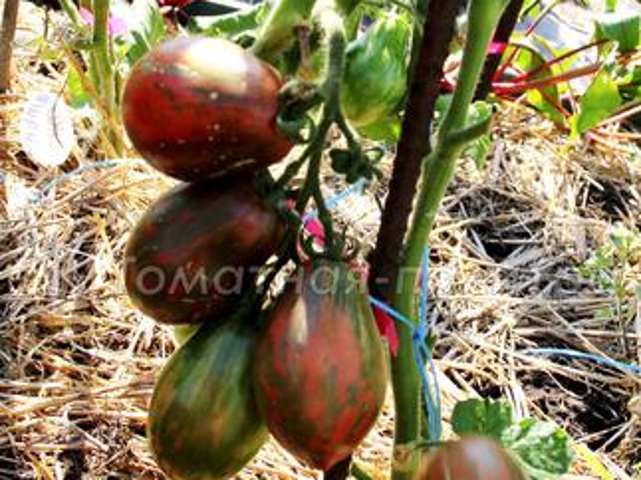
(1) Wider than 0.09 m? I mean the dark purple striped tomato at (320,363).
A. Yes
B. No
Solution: B. No
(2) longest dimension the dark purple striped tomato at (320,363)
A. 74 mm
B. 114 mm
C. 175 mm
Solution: A. 74 mm
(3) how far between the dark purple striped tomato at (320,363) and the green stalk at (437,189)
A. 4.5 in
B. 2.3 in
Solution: A. 4.5 in
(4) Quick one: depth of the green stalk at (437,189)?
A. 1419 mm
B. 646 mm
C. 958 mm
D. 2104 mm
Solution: B. 646 mm
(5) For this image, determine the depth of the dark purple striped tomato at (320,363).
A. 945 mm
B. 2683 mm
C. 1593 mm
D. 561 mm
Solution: D. 561 mm
